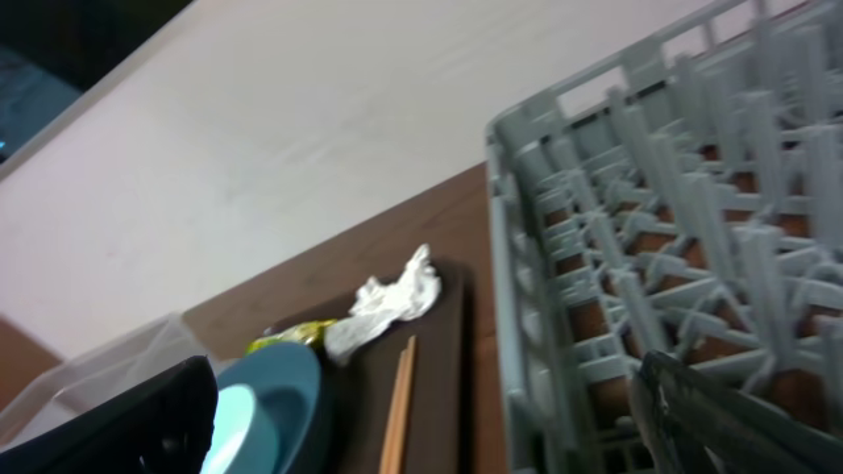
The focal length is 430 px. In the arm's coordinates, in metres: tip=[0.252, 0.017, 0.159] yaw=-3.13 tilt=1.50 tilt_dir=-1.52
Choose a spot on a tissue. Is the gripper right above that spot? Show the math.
Tissue: at (402, 300)
Going straight down, the gripper lands: below the picture
Offset right in the picture ≈ -0.106 m
Offset up in the picture ≈ 0.254 m
Picture right, in the arm's axes = (cos(yaw), sin(yaw)) = (cos(-3.13), sin(-3.13)) = (-1.000, -0.012)
Picture up, in the arm's axes = (-sin(yaw), cos(yaw)) = (0.012, -1.000)
Move = offset right × picture right + offset up × picture up = -0.106 × (-1.000, -0.012) + 0.254 × (0.012, -1.000) = (0.109, -0.253) m
New position = tip + move = (0.252, 0.017) + (0.109, -0.253) = (0.361, -0.236) m
Distance to move = √(0.109² + (-0.253)²) = 0.275 m
Lined up (within 0.02 m)? 0.275 ≥ 0.02, so no
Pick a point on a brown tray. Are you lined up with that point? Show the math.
Brown tray: at (361, 382)
Going straight down, the gripper lands: below the picture
Offset right in the picture ≈ -0.161 m
Offset up in the picture ≈ 0.198 m
Picture right, in the arm's axes = (cos(yaw), sin(yaw)) = (cos(-3.13), sin(-3.13)) = (-1.000, -0.012)
Picture up, in the arm's axes = (-sin(yaw), cos(yaw)) = (0.012, -1.000)
Move = offset right × picture right + offset up × picture up = -0.161 × (-1.000, -0.012) + 0.198 × (0.012, -1.000) = (0.163, -0.196) m
New position = tip + move = (0.252, 0.017) + (0.163, -0.196) = (0.415, -0.179) m
Distance to move = √(0.163² + (-0.196)²) = 0.255 m
Lined up (within 0.02 m)? 0.255 ≥ 0.02, so no
